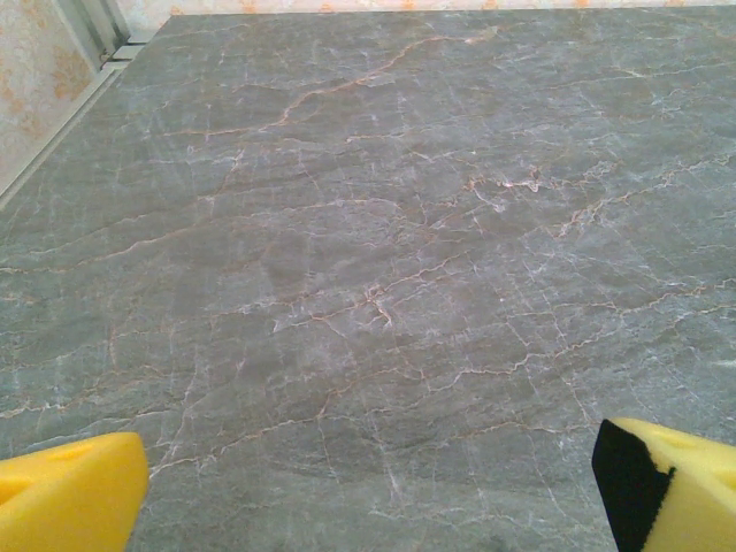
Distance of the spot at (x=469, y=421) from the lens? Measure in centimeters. 16.5
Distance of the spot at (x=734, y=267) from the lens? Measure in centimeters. 19.8
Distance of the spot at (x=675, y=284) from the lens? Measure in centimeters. 19.4
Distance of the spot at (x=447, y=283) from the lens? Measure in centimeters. 20.4
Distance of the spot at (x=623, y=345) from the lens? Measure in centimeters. 17.9
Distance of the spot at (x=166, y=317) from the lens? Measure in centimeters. 20.4
